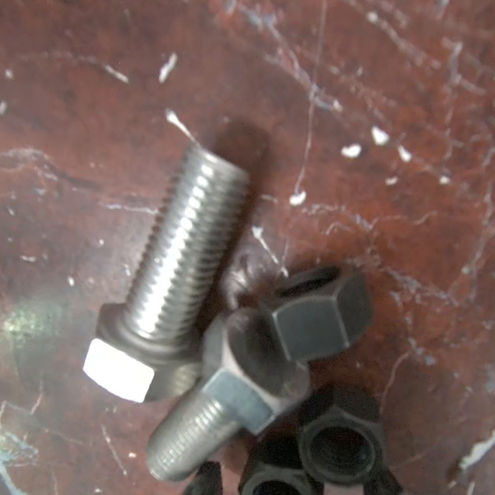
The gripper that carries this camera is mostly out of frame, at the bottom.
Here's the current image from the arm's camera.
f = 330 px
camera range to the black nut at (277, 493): 0.093 metres
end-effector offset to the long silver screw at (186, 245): left by 0.022 metres / up by 0.064 metres / forward by 0.001 metres
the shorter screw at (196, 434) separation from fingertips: 0.036 metres
